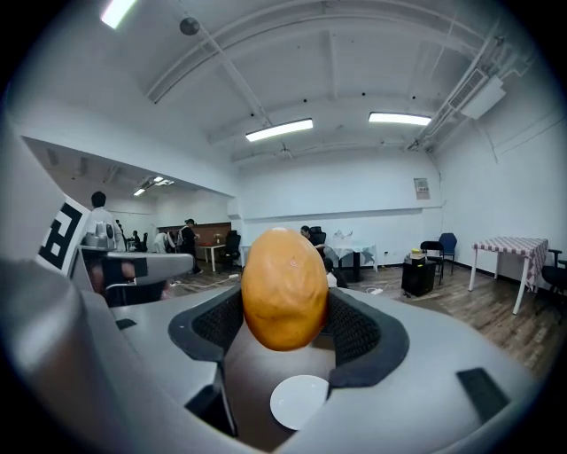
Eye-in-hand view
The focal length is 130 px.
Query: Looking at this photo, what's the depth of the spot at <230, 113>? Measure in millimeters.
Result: The camera is 2313 mm from the spot at <230, 113>.
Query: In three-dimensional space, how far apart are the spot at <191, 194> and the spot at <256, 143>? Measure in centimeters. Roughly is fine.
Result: 358 cm
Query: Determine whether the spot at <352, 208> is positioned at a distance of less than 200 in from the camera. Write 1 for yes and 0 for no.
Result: 1
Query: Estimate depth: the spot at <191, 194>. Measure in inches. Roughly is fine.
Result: 192 in or so.
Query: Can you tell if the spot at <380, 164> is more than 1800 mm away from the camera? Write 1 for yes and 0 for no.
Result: 1
